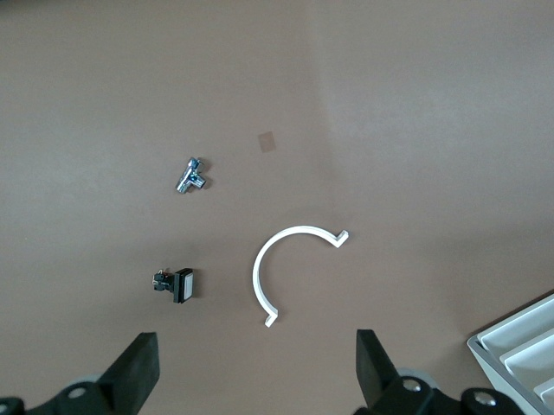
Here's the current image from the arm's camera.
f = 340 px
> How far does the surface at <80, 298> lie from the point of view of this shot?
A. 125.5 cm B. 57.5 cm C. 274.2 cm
B.
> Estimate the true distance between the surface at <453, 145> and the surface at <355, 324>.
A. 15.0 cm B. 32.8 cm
B.
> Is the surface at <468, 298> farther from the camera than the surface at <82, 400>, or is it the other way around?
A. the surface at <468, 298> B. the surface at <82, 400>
A.
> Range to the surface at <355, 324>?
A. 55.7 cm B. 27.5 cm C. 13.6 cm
A.
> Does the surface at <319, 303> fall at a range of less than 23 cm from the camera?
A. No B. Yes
A.
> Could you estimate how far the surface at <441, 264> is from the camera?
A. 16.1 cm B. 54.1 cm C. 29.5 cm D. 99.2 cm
B.
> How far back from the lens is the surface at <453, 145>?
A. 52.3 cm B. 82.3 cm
A.
